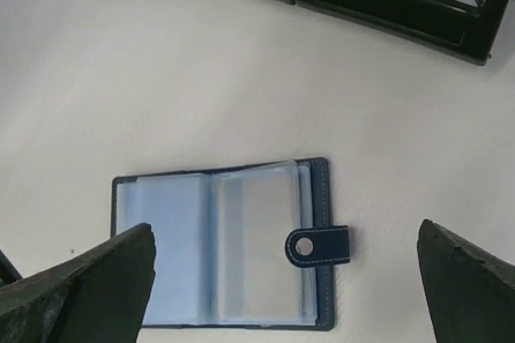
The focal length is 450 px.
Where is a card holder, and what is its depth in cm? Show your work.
Pixel: (233, 268)
Edge pixels: (224, 170), (239, 326)
Size in the image = sqrt((239 - 224)**2 + (326 - 170)**2) = 157 px
Physical size ~ 9.9 cm
Distance = focal length * physical size / size in the image = 450 * 9.9 / 157 = 28.4 cm
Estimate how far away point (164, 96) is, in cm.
33.5
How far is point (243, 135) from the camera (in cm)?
30.7
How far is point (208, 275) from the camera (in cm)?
28.9
